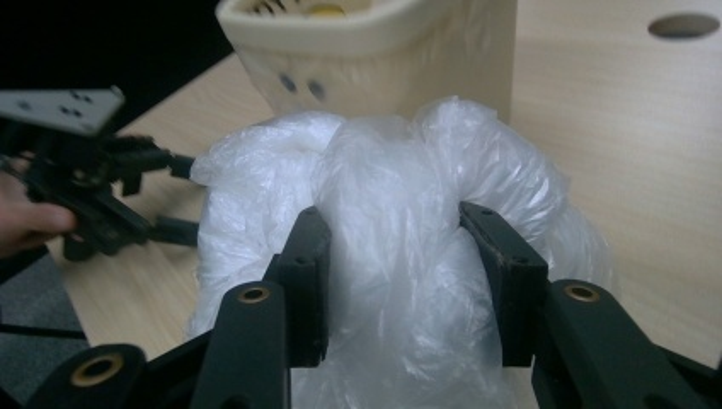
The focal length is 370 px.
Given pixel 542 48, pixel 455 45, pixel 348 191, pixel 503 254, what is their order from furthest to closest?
pixel 542 48, pixel 455 45, pixel 348 191, pixel 503 254

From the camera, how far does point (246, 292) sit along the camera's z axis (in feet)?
0.23

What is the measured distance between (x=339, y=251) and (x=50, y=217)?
285 millimetres

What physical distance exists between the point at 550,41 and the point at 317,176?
0.36 m

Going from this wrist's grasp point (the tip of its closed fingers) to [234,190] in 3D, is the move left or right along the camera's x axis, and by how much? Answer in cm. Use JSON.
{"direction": "left", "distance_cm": 5.1}

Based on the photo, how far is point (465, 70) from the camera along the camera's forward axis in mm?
217

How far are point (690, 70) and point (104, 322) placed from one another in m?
0.50

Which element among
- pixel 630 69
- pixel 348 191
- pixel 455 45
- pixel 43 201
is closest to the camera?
pixel 348 191

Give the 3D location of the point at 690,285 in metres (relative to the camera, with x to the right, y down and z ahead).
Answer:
(0.172, 0.042, 0.191)

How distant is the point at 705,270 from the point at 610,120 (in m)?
0.13

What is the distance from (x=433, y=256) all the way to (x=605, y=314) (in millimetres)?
36

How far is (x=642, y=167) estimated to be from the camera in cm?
24.4

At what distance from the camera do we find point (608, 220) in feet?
0.74

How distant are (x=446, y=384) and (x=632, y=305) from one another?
169 millimetres

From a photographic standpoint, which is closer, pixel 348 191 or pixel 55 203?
pixel 348 191

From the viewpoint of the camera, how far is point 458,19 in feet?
0.63

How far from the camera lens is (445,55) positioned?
0.638 feet

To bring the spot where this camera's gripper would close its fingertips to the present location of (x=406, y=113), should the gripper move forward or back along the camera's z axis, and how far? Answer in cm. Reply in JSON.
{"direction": "forward", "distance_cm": 8.8}

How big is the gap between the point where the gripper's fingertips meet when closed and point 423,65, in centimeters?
10.7

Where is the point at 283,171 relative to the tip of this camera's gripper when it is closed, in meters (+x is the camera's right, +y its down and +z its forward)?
(-0.034, -0.018, 0.010)

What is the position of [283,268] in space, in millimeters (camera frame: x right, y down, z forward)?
(-15, 12, 72)

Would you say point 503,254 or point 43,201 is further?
point 43,201

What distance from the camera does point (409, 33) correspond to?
16.8 cm

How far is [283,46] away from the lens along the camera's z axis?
203 millimetres

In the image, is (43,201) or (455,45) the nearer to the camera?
(455,45)

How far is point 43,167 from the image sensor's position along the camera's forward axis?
0.27m

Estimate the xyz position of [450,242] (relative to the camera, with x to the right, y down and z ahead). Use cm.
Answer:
(2.2, 0.9, 8.9)
